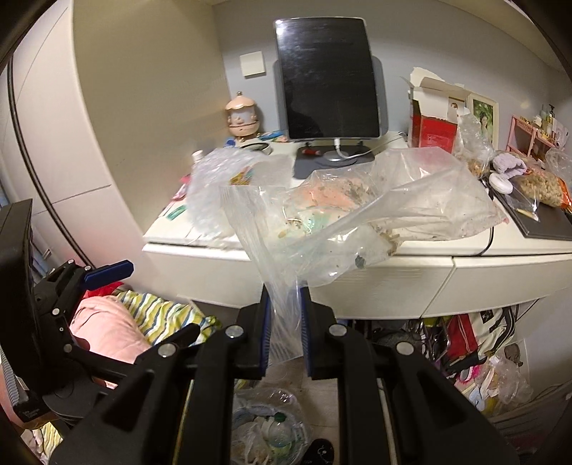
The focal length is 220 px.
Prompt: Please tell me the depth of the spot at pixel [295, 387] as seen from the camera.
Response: 77.0 centimeters

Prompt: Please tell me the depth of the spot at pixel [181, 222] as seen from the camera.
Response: 40.6 centimeters

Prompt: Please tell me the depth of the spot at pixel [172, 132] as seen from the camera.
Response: 44.7 centimeters

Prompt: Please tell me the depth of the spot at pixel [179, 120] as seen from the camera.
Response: 46.4 centimeters

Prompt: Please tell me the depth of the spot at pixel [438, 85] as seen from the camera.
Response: 33.5 centimeters

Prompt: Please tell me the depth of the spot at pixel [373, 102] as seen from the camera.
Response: 39.3 centimeters

